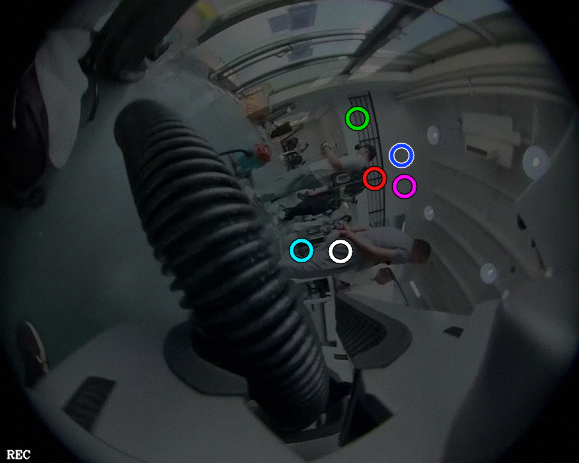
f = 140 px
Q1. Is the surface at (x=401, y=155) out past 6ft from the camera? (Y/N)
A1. Y

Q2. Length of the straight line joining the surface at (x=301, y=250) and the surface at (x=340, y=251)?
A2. About 9.6ft, straight-line.

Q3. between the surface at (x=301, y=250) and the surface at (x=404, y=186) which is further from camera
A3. I think the surface at (x=404, y=186).

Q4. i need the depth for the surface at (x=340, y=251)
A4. About 3.5ft from the camera.

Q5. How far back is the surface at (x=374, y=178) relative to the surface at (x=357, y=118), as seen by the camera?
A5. The surface at (x=374, y=178) is farther by 3.7ft.

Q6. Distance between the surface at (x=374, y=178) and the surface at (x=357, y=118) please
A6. Just about 7.7ft.

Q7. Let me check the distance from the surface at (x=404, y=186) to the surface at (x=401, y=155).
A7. Around 4.4ft.

